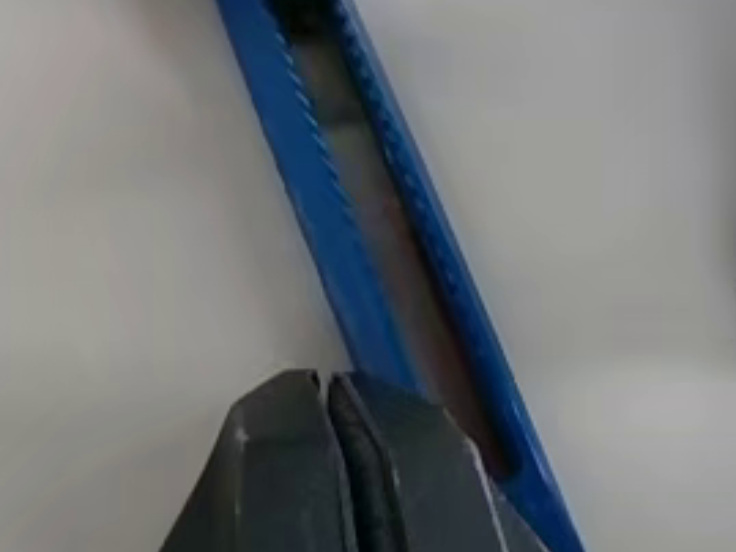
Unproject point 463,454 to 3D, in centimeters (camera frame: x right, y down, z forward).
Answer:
(0.7, 1.3, 7.6)

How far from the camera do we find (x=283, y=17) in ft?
0.42

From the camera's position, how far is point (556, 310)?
11.8 centimetres

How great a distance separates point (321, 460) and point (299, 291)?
3.9 cm

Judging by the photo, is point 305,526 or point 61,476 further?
point 61,476

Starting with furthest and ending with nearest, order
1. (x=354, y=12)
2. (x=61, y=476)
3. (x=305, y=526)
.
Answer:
1. (x=354, y=12)
2. (x=61, y=476)
3. (x=305, y=526)

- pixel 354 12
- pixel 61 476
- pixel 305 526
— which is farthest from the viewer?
pixel 354 12

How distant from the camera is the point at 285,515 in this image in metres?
0.07

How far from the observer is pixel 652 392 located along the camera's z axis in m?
0.12

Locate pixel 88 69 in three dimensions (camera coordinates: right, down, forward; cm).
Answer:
(-3.1, -2.3, 11.9)

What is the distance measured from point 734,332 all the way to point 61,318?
0.07 metres

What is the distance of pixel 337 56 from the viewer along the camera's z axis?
129mm

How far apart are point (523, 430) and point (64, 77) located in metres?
0.06

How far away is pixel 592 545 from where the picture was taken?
0.10 meters

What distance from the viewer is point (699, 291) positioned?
124 mm

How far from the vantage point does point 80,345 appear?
10.2cm

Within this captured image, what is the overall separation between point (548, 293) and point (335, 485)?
0.05 metres

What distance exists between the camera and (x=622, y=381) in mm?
115

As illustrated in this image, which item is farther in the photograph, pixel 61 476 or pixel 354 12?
pixel 354 12

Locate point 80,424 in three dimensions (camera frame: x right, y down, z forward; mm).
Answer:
(-27, 14, 98)
